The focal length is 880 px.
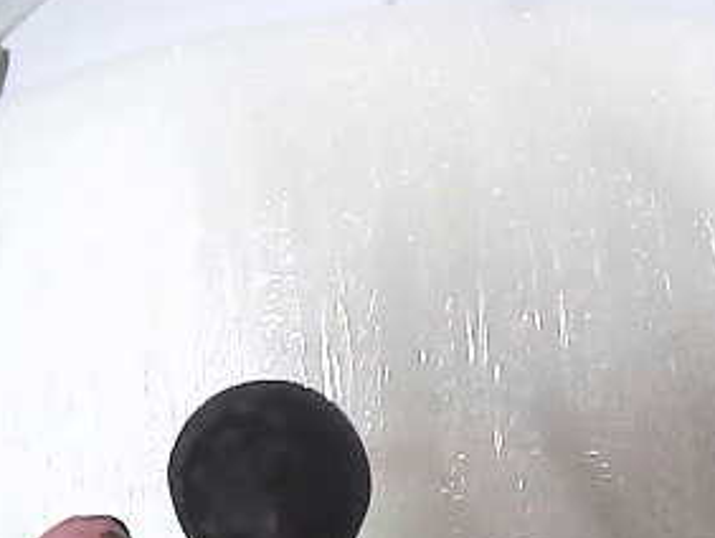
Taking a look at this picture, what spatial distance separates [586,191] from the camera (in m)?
0.17

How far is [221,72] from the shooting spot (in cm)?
17.0

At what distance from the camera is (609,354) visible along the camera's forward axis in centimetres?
16.5

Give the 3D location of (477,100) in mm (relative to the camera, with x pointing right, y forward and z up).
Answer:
(23, 172, 31)

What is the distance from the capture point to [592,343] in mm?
165

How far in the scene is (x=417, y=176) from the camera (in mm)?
170

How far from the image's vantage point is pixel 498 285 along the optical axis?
167 millimetres

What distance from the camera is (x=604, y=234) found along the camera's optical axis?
168 mm

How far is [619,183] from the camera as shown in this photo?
16.9cm

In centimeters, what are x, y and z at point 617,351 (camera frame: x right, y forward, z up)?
(4.9, 16.5, -1.6)

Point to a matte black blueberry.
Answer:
(270,480)
